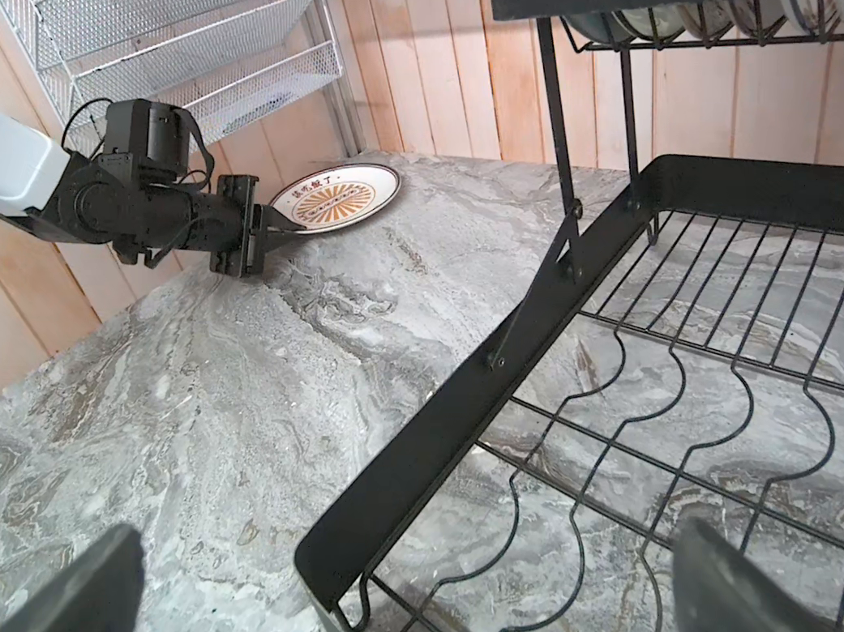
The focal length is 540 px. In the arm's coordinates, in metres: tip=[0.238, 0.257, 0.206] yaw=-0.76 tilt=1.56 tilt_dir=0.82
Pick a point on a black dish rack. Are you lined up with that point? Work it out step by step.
Black dish rack: pixel (423, 438)
Where the gripper would land, going straight down: below the image
Offset right in the image ~ -0.021 m
Offset up in the image ~ 0.147 m
Image right, in the arm's axes = (cos(yaw), sin(yaw)) = (cos(-0.76), sin(-0.76)) = (0.725, -0.689)
Image up, in the arm's axes = (-sin(yaw), cos(yaw)) = (0.689, 0.725)
Move = offset right * image right + offset up * image up = -0.021 * (0.725, -0.689) + 0.147 * (0.689, 0.725) = (0.086, 0.121) m
Target = tip + move = (0.238, 0.257) + (0.086, 0.121) = (0.324, 0.378) m
Length of the move = sqrt(0.086**2 + 0.121**2) = 0.148 m
Lined up (within 0.02 m)? 0.148 >= 0.02, so no
